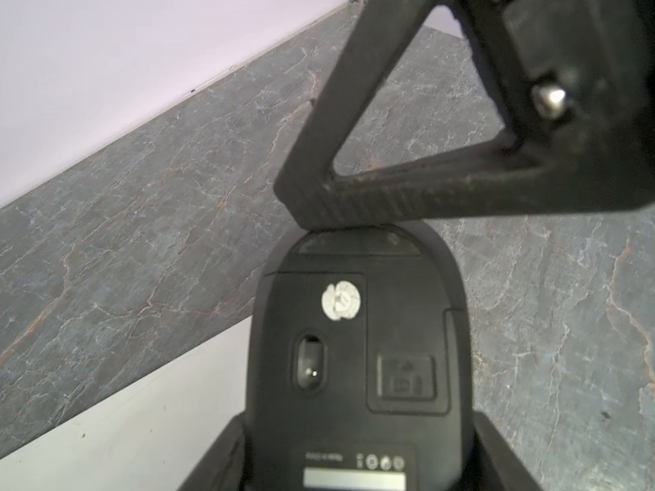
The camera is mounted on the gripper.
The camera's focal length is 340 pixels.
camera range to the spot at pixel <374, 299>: 77 mm.
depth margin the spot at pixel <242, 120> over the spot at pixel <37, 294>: 121 mm.
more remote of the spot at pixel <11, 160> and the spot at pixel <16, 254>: The spot at pixel <11, 160>.
